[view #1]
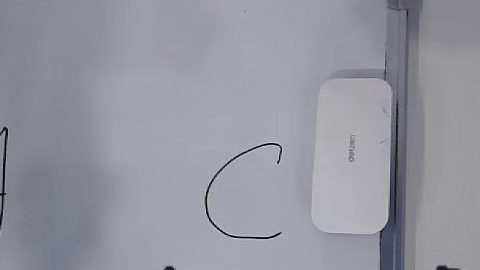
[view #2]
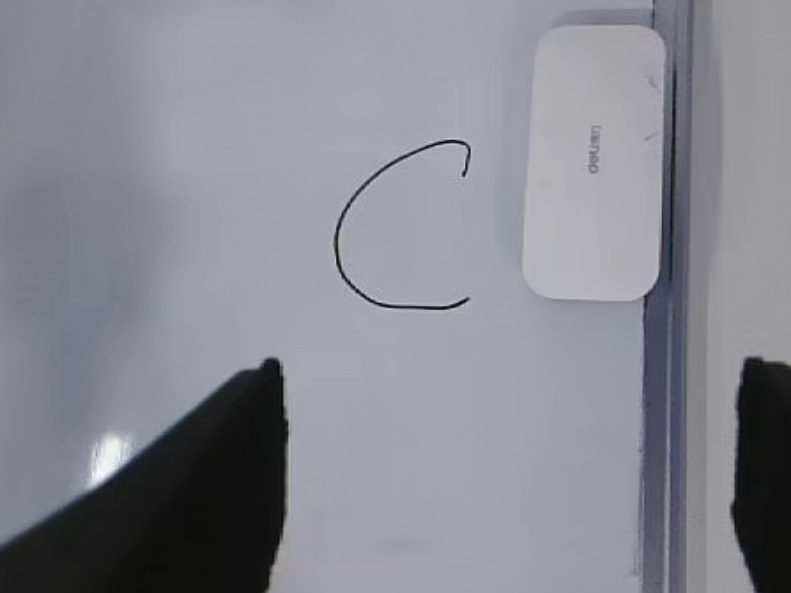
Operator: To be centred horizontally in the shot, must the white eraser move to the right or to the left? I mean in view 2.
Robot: left
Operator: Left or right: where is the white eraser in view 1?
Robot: right
